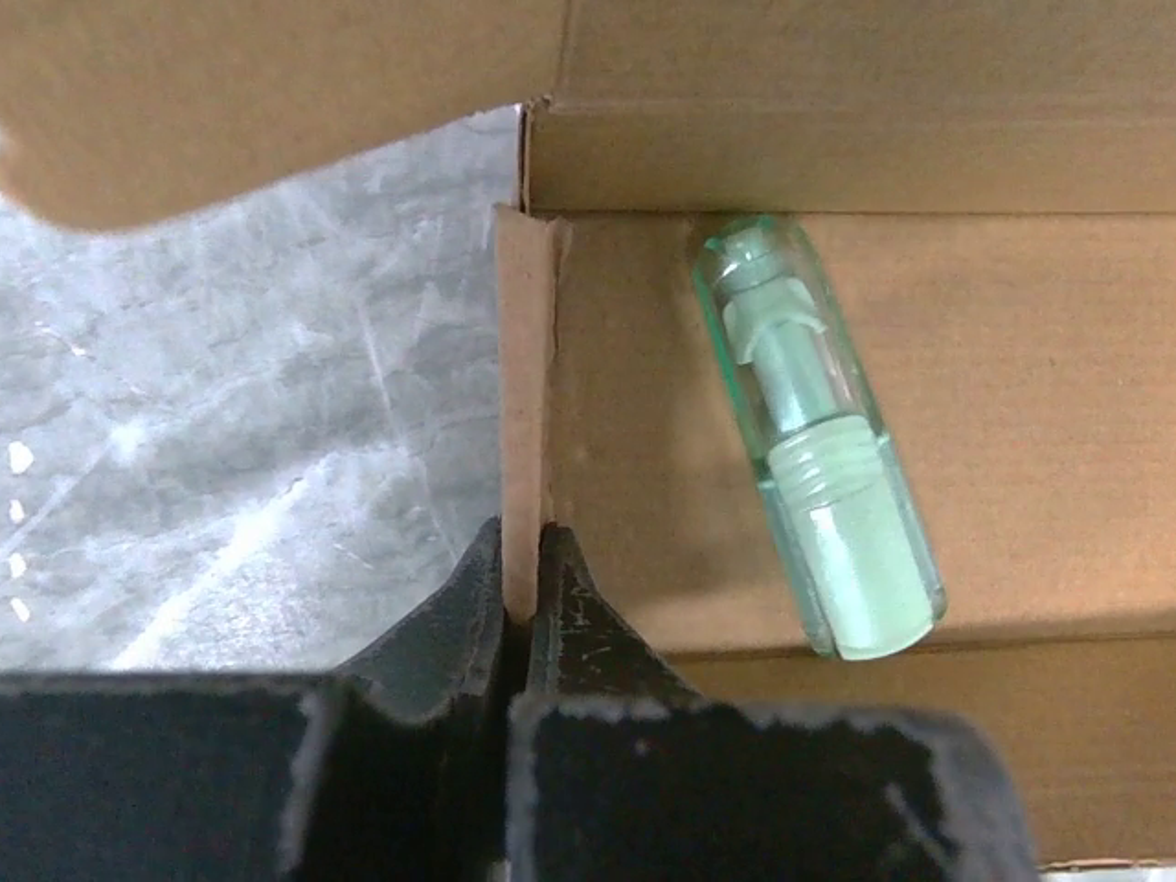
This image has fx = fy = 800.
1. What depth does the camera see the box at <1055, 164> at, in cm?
12.1 centimeters
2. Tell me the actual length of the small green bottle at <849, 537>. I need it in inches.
3.3 inches
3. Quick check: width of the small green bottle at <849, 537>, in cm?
2.3 centimeters
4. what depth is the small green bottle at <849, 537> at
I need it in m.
0.140 meters
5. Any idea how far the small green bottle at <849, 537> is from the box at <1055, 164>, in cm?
6.8 centimeters
